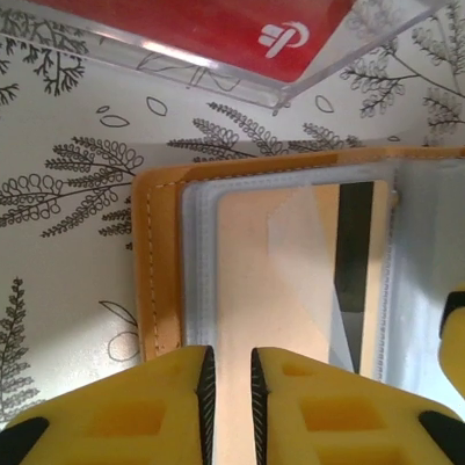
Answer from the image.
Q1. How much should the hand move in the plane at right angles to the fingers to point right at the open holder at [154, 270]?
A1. 0.018 m to the left, then 0.013 m up

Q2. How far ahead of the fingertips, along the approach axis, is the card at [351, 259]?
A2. 0.036 m

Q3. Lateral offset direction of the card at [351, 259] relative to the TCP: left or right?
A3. right

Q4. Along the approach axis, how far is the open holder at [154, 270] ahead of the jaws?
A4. 0.016 m

